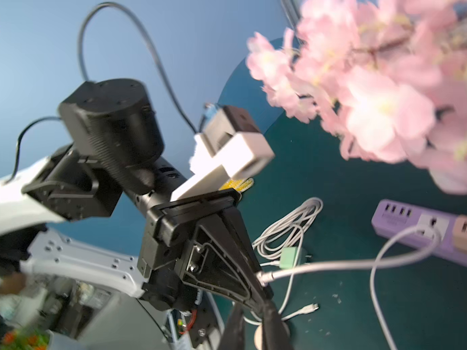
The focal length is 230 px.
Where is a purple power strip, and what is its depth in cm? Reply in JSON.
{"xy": [394, 224], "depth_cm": 36.0}
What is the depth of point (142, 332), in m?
0.61
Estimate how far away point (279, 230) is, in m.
0.49
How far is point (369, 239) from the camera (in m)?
0.40
